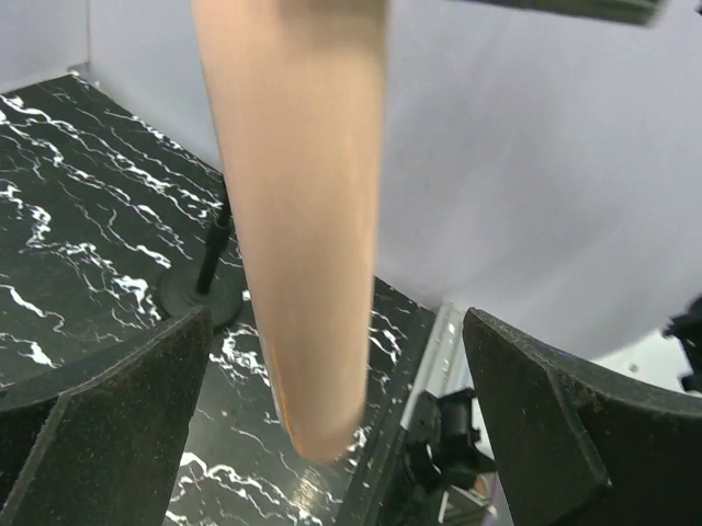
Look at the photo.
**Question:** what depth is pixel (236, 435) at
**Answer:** Around 475 mm

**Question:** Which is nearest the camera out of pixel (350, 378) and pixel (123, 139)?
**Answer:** Pixel (350, 378)

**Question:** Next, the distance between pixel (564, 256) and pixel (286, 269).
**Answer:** Around 606 mm

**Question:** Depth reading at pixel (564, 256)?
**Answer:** Around 604 mm

